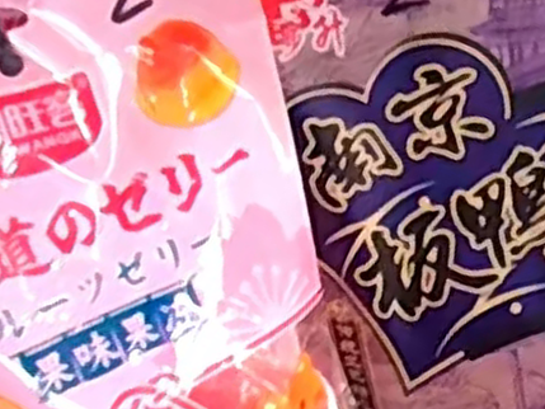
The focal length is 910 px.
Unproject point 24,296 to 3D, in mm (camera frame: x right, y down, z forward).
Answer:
(-73, 28, 306)

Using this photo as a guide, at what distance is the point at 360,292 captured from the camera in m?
0.36

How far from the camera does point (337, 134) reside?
1.099ft

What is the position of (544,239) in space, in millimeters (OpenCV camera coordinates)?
(102, 13, 332)

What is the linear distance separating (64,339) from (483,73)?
0.16m

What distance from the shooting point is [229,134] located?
12.84 inches

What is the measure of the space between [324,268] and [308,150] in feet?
0.16

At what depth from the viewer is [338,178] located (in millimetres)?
340

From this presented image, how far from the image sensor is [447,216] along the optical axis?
0.34m

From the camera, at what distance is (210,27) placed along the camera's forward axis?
12.39 inches

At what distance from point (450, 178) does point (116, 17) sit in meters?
0.13

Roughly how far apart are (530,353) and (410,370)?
0.158 ft

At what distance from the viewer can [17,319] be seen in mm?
304

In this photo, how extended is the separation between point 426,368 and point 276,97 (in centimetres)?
12.4

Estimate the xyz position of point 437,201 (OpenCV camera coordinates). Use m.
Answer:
(0.062, -0.001, 0.340)

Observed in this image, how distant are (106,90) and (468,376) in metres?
0.17

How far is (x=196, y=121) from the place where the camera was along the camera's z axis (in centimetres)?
32.3

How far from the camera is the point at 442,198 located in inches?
13.38
